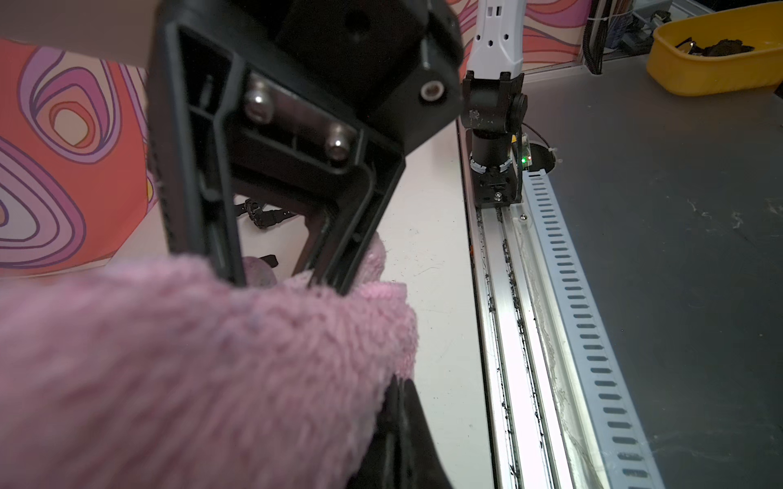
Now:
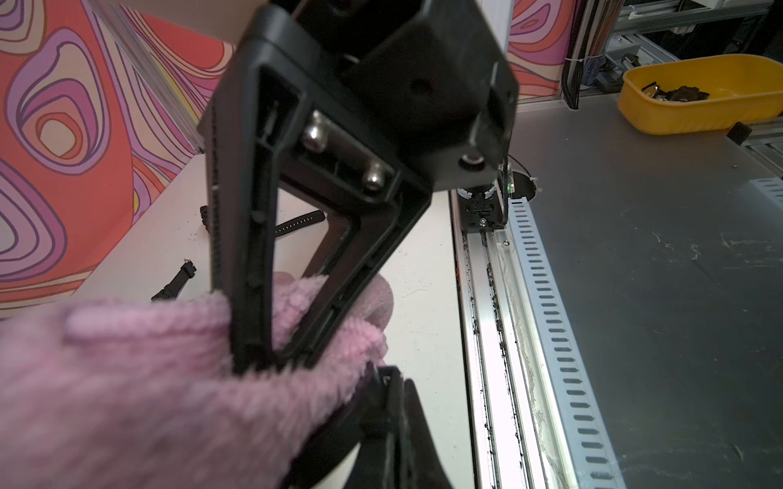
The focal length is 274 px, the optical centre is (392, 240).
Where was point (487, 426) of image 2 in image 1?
[504, 404]
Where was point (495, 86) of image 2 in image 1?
moved
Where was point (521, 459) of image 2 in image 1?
[542, 438]
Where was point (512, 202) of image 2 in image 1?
[529, 175]
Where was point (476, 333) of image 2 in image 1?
[492, 310]
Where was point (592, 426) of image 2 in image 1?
[619, 404]
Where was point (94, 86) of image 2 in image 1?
[103, 74]
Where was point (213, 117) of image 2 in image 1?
moved
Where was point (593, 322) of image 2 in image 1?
[620, 296]
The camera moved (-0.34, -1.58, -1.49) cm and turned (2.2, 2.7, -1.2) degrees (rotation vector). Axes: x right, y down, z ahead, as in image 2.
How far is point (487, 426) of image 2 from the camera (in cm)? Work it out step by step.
In image 1: (504, 404)
Lens distortion: small, but non-square pixels can throw off triangulation
Depth by eye ≈ 28.8 cm
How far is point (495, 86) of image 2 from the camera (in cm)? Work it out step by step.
In image 1: it moved, so can't triangulate
Depth by eye ≈ 7.2 cm
